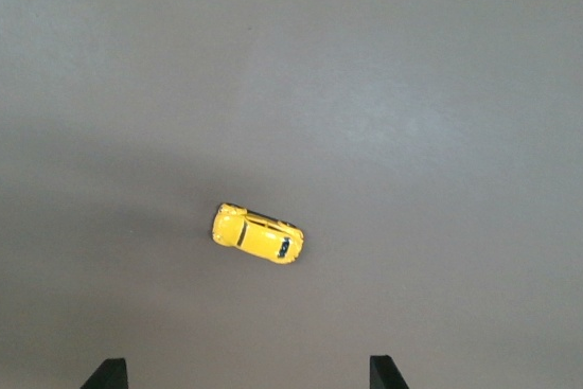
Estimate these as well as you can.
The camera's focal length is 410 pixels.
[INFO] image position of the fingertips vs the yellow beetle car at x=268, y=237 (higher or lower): Lower.
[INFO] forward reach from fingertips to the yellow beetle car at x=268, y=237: 0.297 metres.
